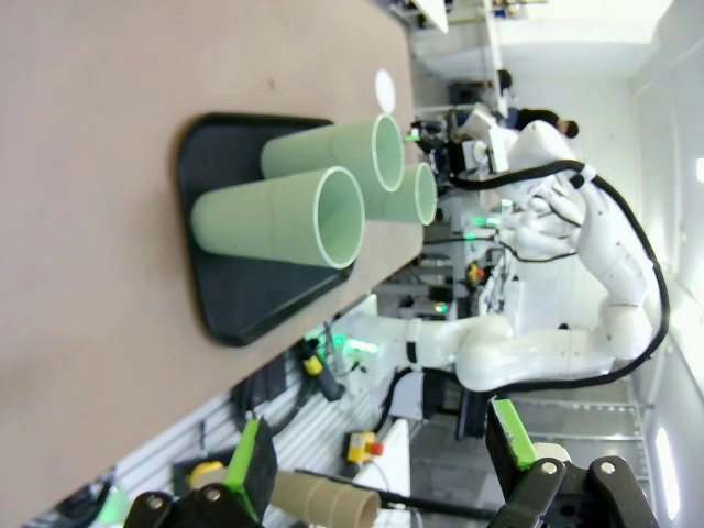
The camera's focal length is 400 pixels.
The image puts the white coaster seen at (384,88) at a depth of seventy-nine centimetres.
The spot at (399,507) appears at a camera distance of sixty-two centimetres.
The image puts the spot at (600,109) at a depth of three hundred eighty-eight centimetres.
The cups seen at (281,215) sit thirty-two centimetres from the camera.
The white coaster seen at (384,88) and the cups seen at (281,215) sit about sixty centimetres from each other.
The segment joining the spot at (399,507) and the spot at (600,109) has a length of four hundred ninety-three centimetres.
In this image, the spot at (393,485) is behind the spot at (40,479) by roughly ninety-five centimetres.
